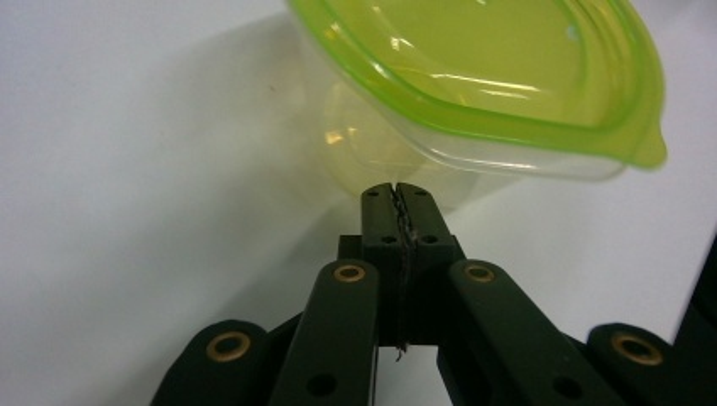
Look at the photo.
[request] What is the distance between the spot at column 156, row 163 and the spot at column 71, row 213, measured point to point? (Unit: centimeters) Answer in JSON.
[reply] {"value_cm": 2.7}
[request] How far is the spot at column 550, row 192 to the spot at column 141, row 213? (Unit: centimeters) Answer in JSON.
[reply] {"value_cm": 15.2}
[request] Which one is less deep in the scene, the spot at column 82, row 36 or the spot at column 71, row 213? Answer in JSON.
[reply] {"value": "spot at column 71, row 213"}
